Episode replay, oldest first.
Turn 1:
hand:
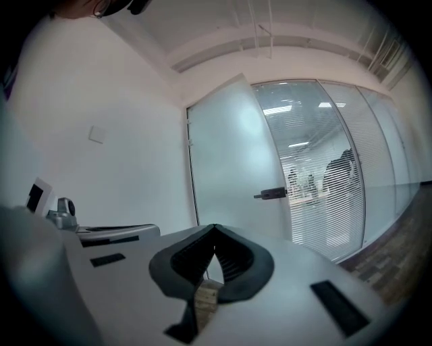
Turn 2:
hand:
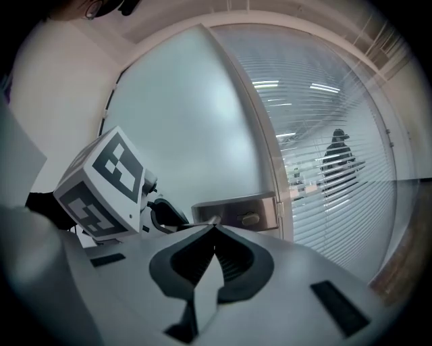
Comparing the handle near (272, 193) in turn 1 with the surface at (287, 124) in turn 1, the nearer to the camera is the handle near (272, 193) in turn 1.
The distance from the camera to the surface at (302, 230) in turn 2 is 22.3 centimeters.
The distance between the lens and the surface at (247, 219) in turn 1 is 88.5 centimeters.
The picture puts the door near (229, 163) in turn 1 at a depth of 100.8 centimeters.
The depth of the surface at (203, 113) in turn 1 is 120.4 centimeters.
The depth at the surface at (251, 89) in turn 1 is 94.8 centimeters.
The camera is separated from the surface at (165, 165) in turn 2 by 31.1 centimeters.
